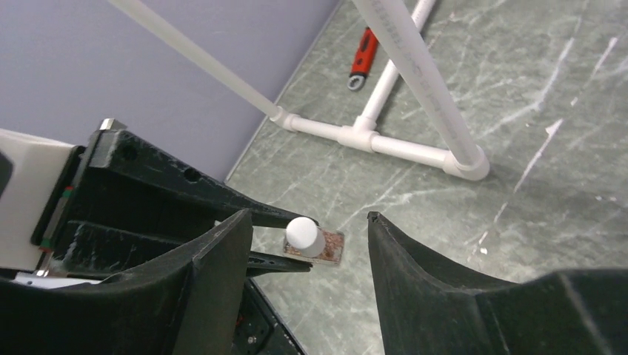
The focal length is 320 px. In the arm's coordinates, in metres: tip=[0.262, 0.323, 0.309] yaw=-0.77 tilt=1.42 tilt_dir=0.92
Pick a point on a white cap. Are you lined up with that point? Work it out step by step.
White cap: at (304, 234)
Going straight down, the gripper lands at: (315, 220)
Error right in the image ≈ -0.006 m
Error up in the image ≈ -0.006 m
Image right, in the arm's axes = (cos(yaw), sin(yaw)) = (cos(-0.77), sin(-0.77)) = (0.718, -0.696)
Image up, in the arm's axes = (-sin(yaw), cos(yaw)) = (0.696, 0.718)
Move = error right × image right + error up × image up = -0.006 × (0.718, -0.696) + (-0.006) × (0.696, 0.718) = (-0.008, 0.000) m
Goal = tip + move = (0.262, 0.323) + (-0.008, 0.000) = (0.254, 0.323) m
Length of the move = √((-0.008)² + 0.000²) = 0.008 m
Lined up (within 0.02 m)? 0.008 < 0.02, so yes
